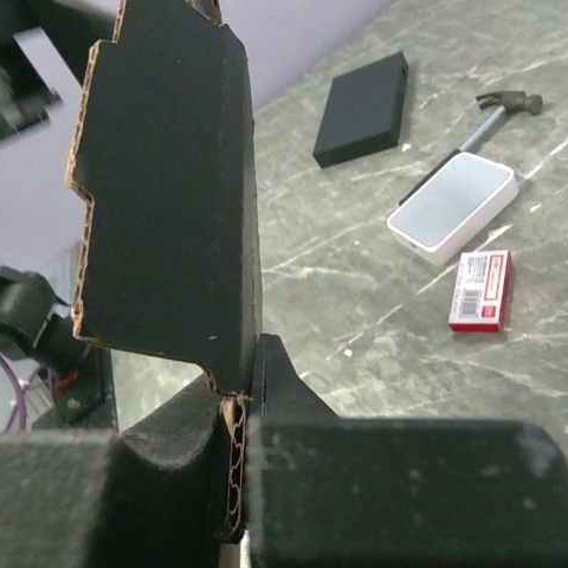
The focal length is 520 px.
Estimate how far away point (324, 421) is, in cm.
3.5
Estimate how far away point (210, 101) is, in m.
0.11
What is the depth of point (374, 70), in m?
0.66
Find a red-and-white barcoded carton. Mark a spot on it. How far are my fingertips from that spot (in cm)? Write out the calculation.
Where the fingertips would meet: pixel (256, 346), depth ≈ 14.9 cm
Red-and-white barcoded carton: pixel (478, 312), depth ≈ 38.8 cm
Ahead = object depth - fingertip depth = 38.8 - 14.9 = 23.9 cm
Right of the fingertips ≈ 15.8 cm
Down from the fingertips ≈ 0.5 cm
Distance = √(ahead² + right² + down²) = √(23.9² + 15.8² + 0.5²) = 28.7 cm
